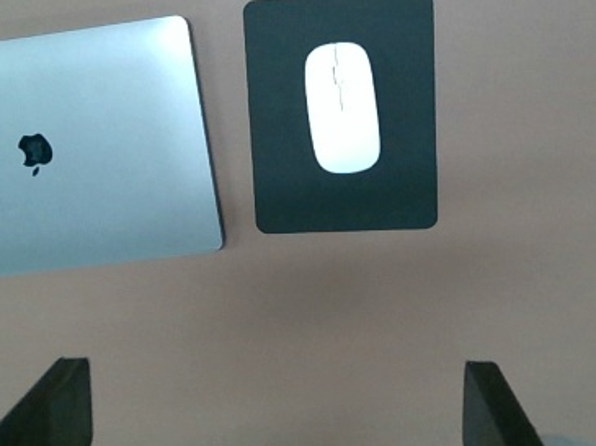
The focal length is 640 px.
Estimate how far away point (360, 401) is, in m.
0.590
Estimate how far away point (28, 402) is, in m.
0.128
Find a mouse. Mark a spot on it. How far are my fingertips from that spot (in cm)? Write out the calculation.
Where the fingertips would meet: pixel (278, 375), depth: about 16.4 cm
Mouse: pixel (340, 84), depth: about 54.6 cm
Ahead = object depth - fingertip depth = 54.6 - 16.4 = 38.2 cm
Right of the fingertips: about 2.9 cm
Down from the fingertips: about -10.7 cm
Straight-line distance = sqrt(ahead^2 + right^2 + down^2) = sqrt(38.2^2 + 2.9^2 + (-10.7)^2) = 39.8 cm
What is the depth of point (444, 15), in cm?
53.8
